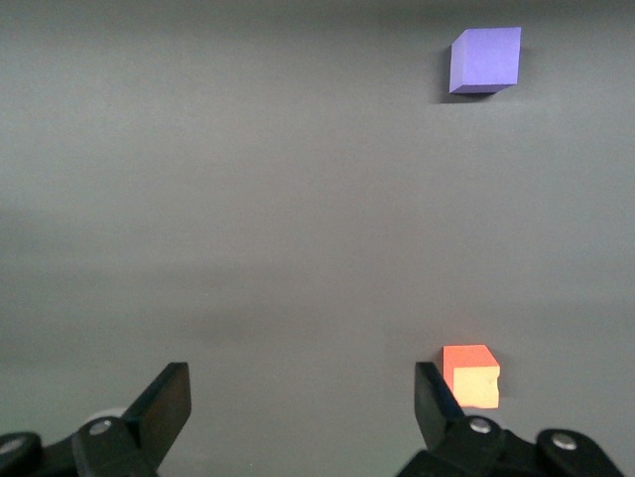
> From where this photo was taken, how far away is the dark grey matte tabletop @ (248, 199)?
541 mm
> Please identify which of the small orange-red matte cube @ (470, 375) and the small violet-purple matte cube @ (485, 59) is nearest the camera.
the small violet-purple matte cube
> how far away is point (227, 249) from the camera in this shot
559 mm
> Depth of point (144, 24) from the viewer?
503 mm
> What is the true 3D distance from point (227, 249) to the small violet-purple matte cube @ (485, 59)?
409 mm
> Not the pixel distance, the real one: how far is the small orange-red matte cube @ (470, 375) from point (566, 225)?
241 mm
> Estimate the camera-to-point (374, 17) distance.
482 mm
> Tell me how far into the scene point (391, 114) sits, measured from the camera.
505 mm
